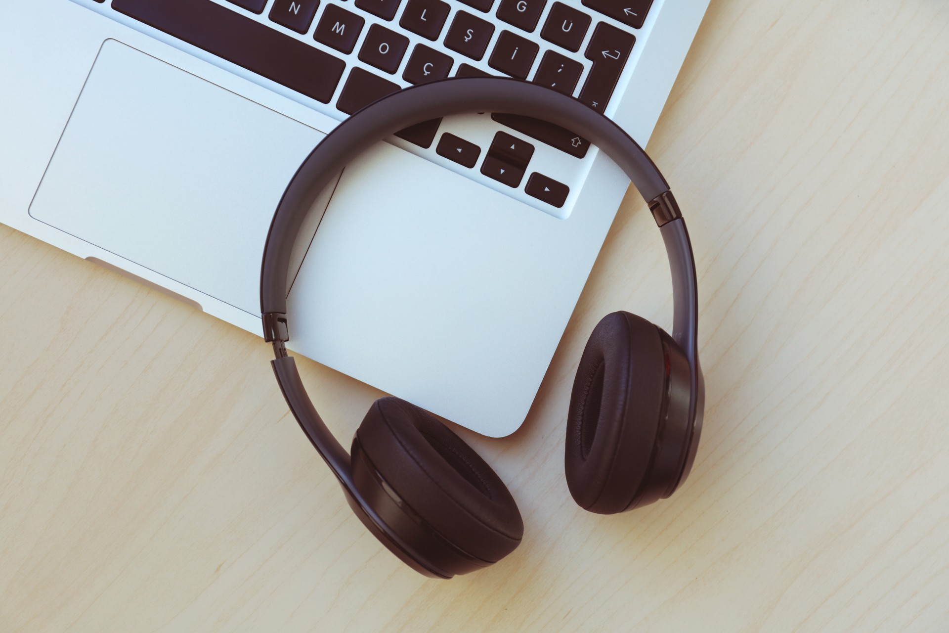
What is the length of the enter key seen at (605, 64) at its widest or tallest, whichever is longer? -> 1.3 inches
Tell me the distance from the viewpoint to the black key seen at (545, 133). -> 12.2 inches
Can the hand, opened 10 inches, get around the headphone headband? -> Yep
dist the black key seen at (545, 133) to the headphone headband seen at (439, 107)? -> 1.8 inches
